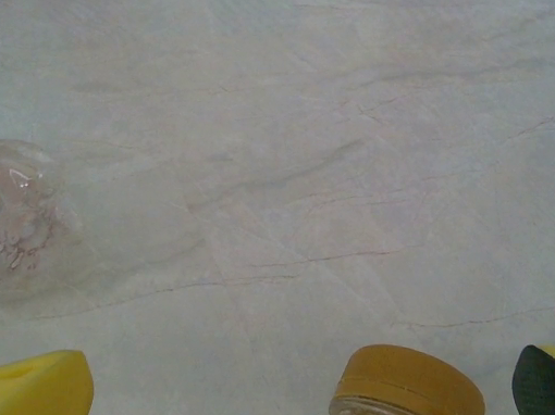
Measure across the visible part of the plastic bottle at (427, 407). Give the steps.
True size ≈ 4.1 cm
Edge pixels: (330, 407), (483, 407)
Apparent size = 483 - 330 = 153 px
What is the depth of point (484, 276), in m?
0.17
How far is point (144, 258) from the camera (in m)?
0.19
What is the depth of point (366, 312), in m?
0.17
